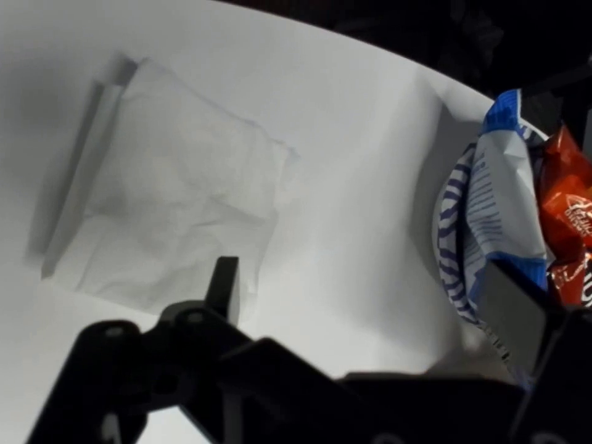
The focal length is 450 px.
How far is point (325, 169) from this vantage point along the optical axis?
279mm

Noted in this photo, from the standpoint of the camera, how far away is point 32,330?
19.0cm

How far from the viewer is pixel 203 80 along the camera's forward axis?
9.03 inches

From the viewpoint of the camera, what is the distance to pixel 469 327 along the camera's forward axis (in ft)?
1.22

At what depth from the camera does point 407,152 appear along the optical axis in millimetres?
320

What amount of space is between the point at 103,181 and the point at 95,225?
0.79 inches

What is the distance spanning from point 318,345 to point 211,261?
0.312 ft

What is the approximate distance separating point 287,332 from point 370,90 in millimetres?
163

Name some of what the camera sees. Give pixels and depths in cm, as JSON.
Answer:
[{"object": "napkin", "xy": [177, 185], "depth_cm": 22.0}, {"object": "patterned bowl", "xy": [449, 234], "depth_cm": 29.3}]

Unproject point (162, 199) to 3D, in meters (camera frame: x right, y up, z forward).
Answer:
(-0.065, 0.011, 0.216)

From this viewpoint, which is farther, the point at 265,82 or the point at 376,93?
the point at 376,93

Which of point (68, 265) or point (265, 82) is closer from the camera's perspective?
point (68, 265)

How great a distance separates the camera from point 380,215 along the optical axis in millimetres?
309

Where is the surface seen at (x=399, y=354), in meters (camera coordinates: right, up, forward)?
(0.074, -0.095, 0.328)

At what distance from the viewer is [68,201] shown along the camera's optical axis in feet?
0.64

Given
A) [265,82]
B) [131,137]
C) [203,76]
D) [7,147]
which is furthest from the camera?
[265,82]

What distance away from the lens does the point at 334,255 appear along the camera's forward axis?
287 mm

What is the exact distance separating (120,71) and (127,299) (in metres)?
0.11
